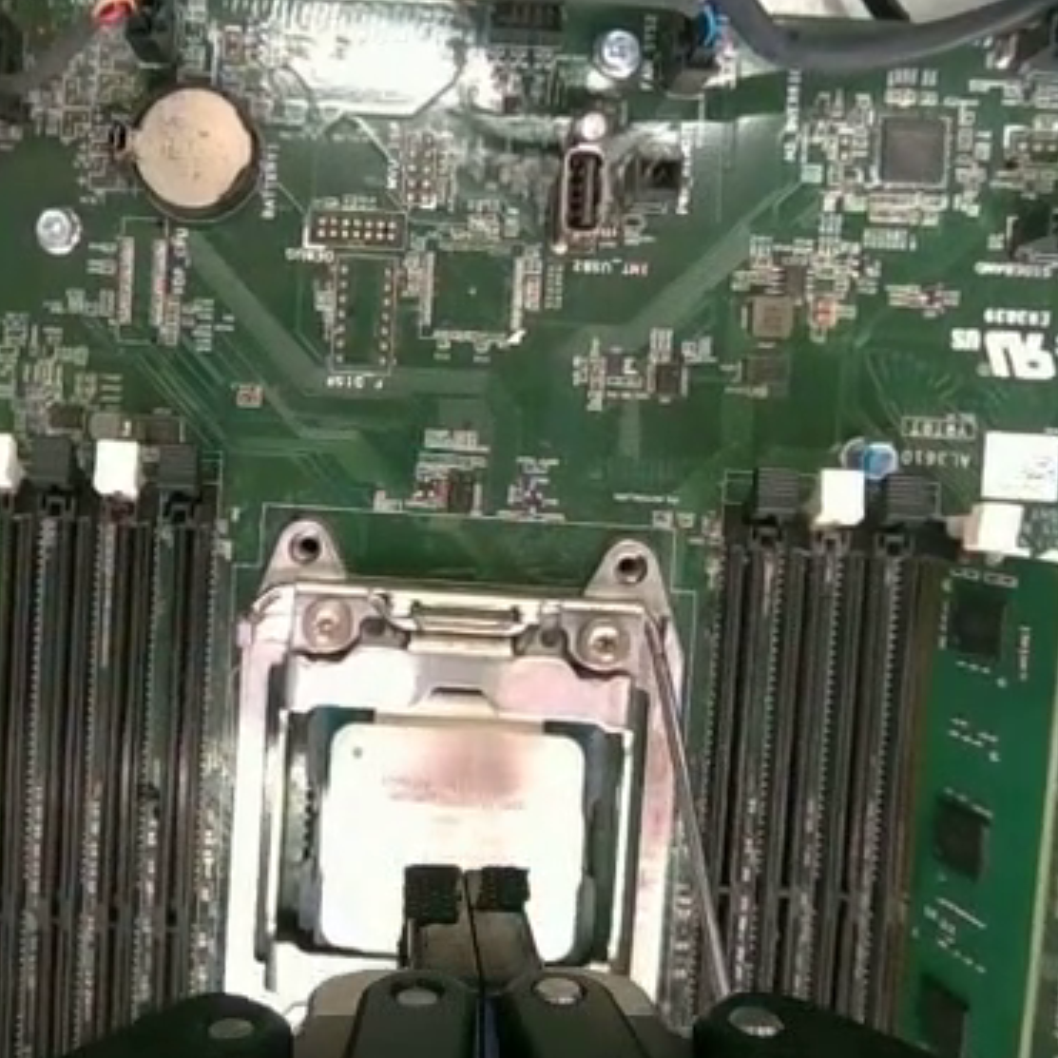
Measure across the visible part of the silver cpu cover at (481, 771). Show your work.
Real span ≈ 7.5 cm
Opposite edges: (239, 763), (675, 779)
Span in pixels = sqrt((675 - 239)^2 + (779 - 763)^2) = 436 px
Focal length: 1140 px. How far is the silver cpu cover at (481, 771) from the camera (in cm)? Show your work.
Distance from the camera = focal length * real span / span in pixels = 1140 * 7.5 / 436 = 19.6 cm
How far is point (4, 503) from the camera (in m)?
0.185
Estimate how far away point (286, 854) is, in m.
0.195
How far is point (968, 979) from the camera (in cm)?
17.4
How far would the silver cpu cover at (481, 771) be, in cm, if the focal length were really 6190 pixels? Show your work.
Distance from the camera = focal length * real span / span in pixels = 6190 * 7.5 / 436 = 106.5 cm
